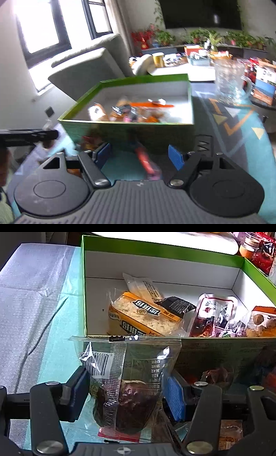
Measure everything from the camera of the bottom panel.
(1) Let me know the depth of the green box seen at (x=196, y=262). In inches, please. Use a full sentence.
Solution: The range from the camera to the green box seen at (x=196, y=262) is 15.3 in.
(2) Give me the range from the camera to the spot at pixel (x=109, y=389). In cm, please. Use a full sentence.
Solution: The z-distance from the camera to the spot at pixel (x=109, y=389) is 13.5 cm.
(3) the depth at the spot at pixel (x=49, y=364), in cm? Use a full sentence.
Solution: From where the picture was taken, the spot at pixel (x=49, y=364) is about 24.5 cm away.
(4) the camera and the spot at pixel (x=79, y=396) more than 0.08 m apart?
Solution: Yes.
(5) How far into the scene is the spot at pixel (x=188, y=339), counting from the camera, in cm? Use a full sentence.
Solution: The spot at pixel (x=188, y=339) appears at a camera distance of 20.8 cm.
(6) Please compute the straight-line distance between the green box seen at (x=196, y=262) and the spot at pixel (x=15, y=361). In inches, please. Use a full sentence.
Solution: Going straight from the green box seen at (x=196, y=262) to the spot at pixel (x=15, y=361) covers 12.0 in.
